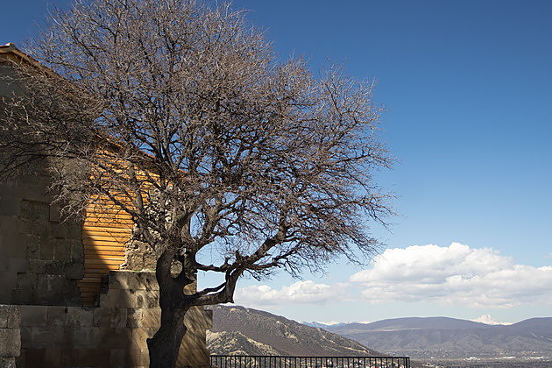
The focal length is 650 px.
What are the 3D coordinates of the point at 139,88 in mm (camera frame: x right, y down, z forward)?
(-3251, -2269, 15589)

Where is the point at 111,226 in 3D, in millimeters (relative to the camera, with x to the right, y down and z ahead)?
(-5022, 1299, 19988)

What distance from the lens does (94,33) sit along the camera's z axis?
16568mm

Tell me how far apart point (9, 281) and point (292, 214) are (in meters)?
8.45

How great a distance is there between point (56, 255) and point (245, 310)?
3808cm

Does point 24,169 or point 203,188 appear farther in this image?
point 24,169

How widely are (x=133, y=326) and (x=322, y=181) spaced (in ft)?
24.2

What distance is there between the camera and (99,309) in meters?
18.8

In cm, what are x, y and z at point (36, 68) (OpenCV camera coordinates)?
(-681, -328, 1861)

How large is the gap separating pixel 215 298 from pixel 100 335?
4.24m

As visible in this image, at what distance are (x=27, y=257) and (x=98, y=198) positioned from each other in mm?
4700

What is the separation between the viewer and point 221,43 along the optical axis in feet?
54.7

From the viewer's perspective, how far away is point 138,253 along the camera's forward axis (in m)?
20.0

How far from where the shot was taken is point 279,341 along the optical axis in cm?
5059

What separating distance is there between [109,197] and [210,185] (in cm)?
265

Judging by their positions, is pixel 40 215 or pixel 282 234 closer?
pixel 282 234

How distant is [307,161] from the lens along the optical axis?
52.1ft

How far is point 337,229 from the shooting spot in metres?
15.9

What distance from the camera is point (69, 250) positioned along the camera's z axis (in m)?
19.4

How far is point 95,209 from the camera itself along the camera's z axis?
18.5m
